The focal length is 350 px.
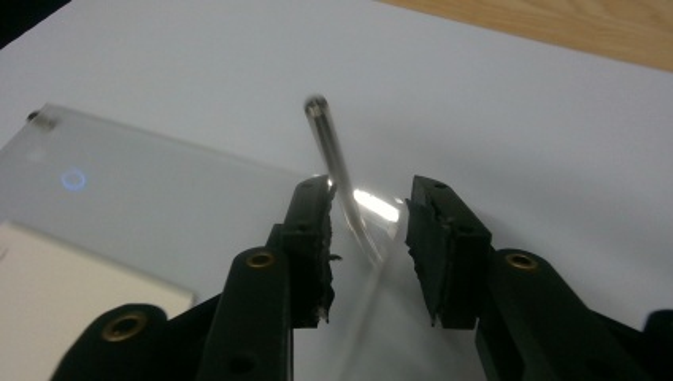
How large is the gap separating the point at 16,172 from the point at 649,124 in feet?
1.07

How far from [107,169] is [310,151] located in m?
0.12

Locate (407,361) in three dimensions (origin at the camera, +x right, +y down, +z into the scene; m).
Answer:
(0.024, 0.056, 0.113)

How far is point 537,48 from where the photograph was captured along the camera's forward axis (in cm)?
16.7

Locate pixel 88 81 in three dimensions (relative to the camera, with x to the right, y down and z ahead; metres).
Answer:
(-0.175, -0.078, 0.243)

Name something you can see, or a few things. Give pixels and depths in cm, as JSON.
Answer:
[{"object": "small dark stud", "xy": [40, 119], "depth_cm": 23.0}]

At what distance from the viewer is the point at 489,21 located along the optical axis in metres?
0.21

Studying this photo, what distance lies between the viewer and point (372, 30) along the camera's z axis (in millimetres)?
202

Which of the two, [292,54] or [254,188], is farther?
[292,54]

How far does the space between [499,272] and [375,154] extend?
9.6cm

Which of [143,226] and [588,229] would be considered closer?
[588,229]

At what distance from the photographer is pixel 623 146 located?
13.3 cm

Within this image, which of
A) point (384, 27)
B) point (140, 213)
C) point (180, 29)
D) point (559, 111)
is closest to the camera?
point (559, 111)

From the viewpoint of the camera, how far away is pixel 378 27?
202 mm

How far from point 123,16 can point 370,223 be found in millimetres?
283

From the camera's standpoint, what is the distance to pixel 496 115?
0.15 metres

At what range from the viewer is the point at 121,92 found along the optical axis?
0.23 metres

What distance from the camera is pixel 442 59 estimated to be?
17.8 centimetres
